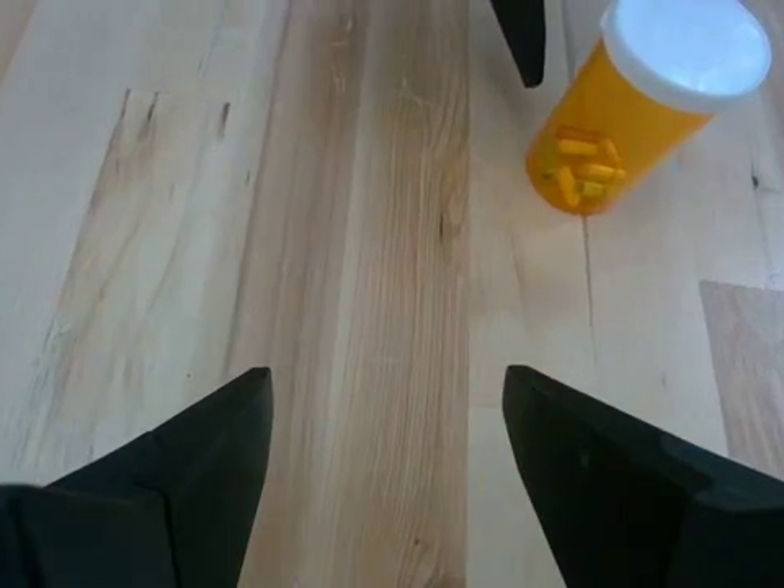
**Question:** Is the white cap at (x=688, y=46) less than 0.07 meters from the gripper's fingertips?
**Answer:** no

